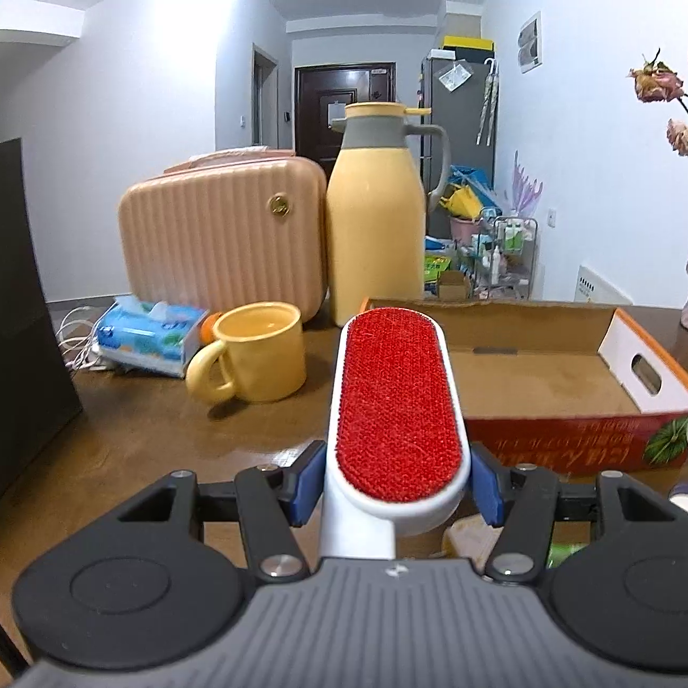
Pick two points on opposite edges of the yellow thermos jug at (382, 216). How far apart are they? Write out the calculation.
Physical size ~ 13.4 cm
Edge pixels: (326, 211), (426, 220)
Size in the image = sqrt((426 - 326)**2 + (220 - 211)**2) = 100 px
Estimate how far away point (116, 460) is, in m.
0.300
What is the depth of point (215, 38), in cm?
179.6
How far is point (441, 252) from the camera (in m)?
2.813
